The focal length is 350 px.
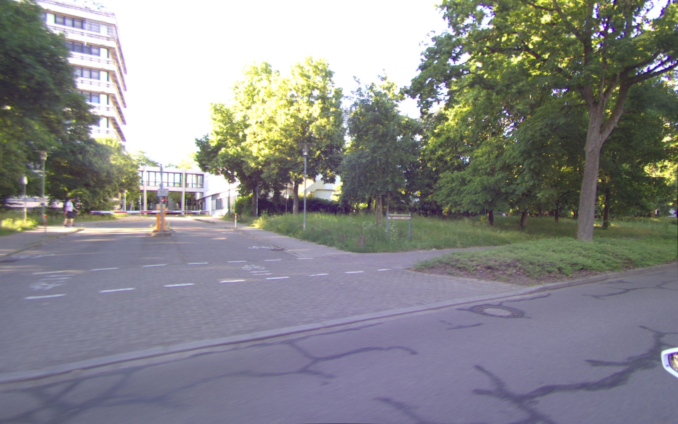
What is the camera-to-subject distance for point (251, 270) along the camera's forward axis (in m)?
8.10

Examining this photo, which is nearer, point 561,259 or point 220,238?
point 561,259

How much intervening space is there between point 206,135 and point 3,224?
16033 millimetres

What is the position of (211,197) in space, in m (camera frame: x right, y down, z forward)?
(-25.43, -3.21, 67.91)

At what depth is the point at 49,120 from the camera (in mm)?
17512

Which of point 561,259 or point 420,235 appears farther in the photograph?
point 420,235

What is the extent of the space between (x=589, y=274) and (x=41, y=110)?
21.5 metres

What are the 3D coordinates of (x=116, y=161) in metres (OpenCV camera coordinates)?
(-24.13, -5.45, 37.26)

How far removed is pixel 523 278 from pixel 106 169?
36.0 meters

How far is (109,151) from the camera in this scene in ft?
108

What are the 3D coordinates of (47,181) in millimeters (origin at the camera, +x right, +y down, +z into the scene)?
(-24907, -2734, 29482)

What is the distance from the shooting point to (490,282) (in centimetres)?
755

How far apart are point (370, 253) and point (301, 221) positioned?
269 inches

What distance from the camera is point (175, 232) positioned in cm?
1620

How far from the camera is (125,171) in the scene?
3818 centimetres

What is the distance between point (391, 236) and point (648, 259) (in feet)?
26.8

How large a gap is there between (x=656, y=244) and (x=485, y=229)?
20.2 feet

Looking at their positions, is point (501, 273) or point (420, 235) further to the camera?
point (420, 235)

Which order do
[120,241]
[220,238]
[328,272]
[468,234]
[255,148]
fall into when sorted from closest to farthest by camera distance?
[328,272] < [120,241] < [220,238] < [468,234] < [255,148]

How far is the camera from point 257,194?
33.6m

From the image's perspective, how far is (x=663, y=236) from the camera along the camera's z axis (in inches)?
590

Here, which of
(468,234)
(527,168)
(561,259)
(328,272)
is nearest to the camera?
(328,272)

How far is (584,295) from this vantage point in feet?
22.1
